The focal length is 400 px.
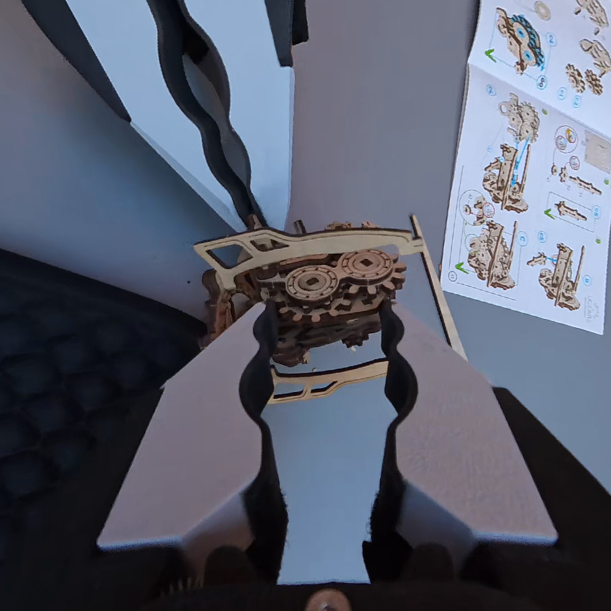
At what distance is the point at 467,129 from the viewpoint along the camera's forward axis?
25.7 cm

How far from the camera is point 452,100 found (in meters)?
0.260

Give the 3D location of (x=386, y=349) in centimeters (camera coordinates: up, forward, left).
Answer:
(-1.4, 12.3, -2.6)

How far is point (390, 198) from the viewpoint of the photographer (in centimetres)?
23.6

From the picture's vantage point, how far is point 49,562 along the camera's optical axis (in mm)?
60

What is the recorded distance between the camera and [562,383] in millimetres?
254

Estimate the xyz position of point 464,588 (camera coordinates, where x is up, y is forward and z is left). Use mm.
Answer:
(-38, 48, -21)

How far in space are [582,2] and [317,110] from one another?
0.251 meters

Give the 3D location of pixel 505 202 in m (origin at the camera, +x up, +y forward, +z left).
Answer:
(0.066, 0.261, -0.133)

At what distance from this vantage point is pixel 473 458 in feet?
0.233

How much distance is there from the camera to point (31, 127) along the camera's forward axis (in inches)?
7.37

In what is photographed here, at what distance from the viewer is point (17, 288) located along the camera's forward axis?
0.159m

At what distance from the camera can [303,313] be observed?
14.6 centimetres

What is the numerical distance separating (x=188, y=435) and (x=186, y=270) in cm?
12.6
